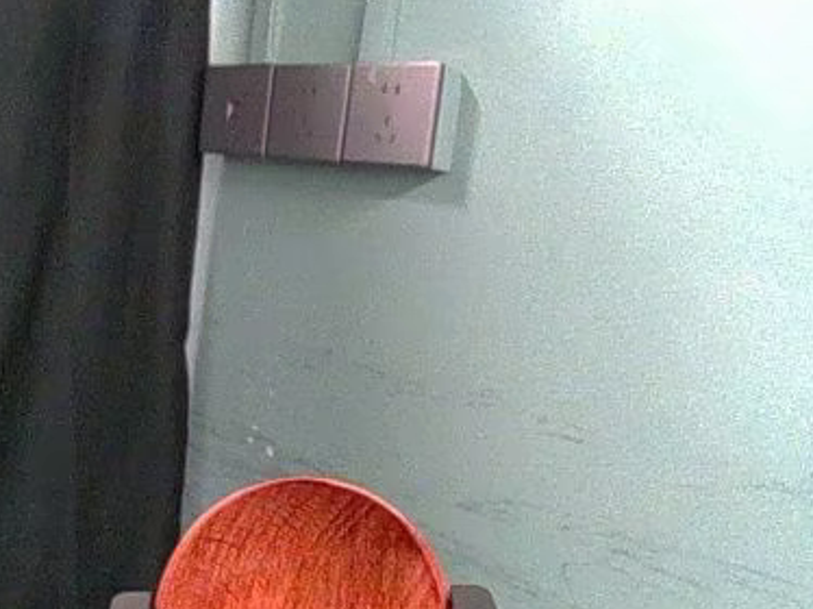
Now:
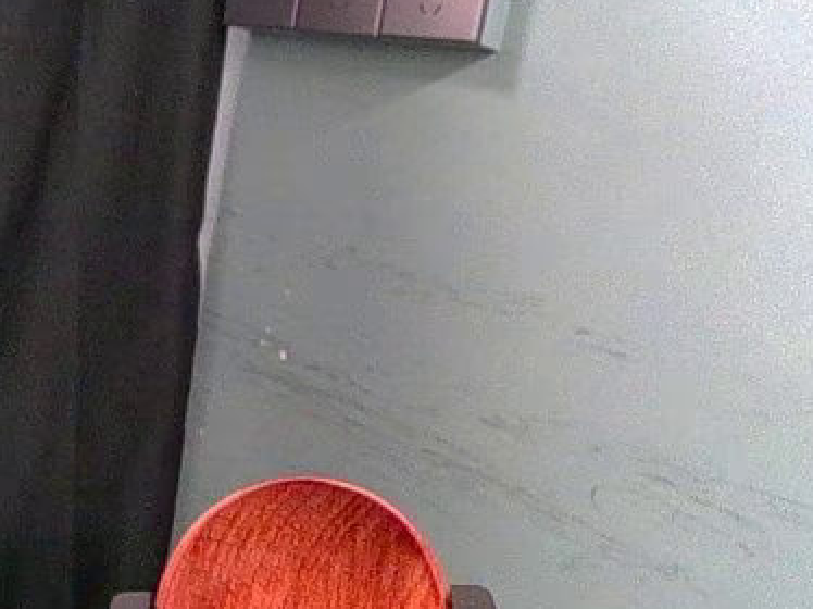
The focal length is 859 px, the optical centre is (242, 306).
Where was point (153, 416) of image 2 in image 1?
[149, 517]
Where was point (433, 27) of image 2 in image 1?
[389, 153]
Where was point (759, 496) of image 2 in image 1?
[710, 564]
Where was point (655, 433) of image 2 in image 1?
[614, 511]
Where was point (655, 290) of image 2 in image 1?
[602, 381]
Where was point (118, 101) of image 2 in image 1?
[105, 225]
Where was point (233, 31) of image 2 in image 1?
[208, 157]
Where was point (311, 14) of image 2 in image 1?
[280, 142]
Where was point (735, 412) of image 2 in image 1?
[682, 488]
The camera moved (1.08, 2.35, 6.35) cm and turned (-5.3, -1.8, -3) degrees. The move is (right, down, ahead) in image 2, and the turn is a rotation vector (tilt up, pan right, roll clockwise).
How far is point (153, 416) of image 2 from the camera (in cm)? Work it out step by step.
Same point in image 1: (149, 517)
Lens distortion: small
With the camera's turn undone = (149, 517) rotated by (5.3, 1.8, 3) degrees = (169, 430)
Disparity in x = 169 - 153 = 16 px
Pixels from centre = 169 - 242 = -73 px
Depth = (focal length * move right - pixels from centre * move ahead) / disparity = (859 * 1.08 - (-73) * 6.35) / 16 = (927.72 - (-463.55)) / 16 = 1391.27 / 16 = 87.0 cm
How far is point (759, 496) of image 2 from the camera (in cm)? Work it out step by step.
Same point in image 1: (710, 564)
Lens distortion: small
With the camera's turn undone = (710, 564) rotated by (5.3, 1.8, 3) degrees = (721, 508)
Disparity in x = 721 - 759 = -38 px
Pixels from centre = 721 - 242 = 479 px
Depth = (focal length * move right - pixels from centre * move ahead) / disparity = (859 * 1.08 - 479 * 6.35) / (-38) = (927.72 - 3041.65) / (-38) = -2113.93 / (-38) = 55.6 cm
